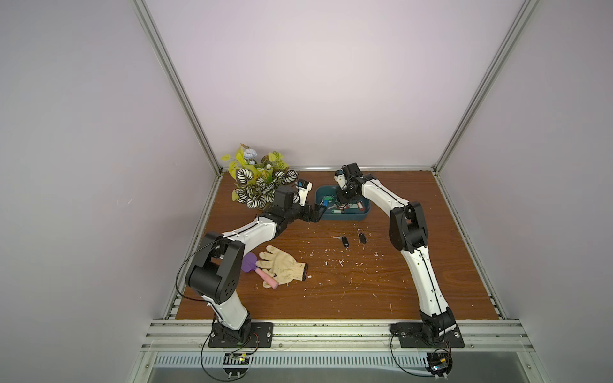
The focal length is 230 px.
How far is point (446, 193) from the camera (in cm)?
119.9
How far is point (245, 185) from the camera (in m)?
0.843
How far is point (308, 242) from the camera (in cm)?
97.2
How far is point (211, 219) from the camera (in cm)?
106.2
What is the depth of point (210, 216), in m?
1.066
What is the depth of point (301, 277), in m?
0.867
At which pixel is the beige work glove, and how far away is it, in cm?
(275, 263), 90.0 cm
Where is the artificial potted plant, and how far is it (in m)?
(260, 182), 0.875 m
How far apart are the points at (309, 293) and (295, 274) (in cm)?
8.9
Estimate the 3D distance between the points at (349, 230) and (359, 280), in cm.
21.2
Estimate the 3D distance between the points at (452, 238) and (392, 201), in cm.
48.7
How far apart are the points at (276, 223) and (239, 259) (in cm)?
19.5
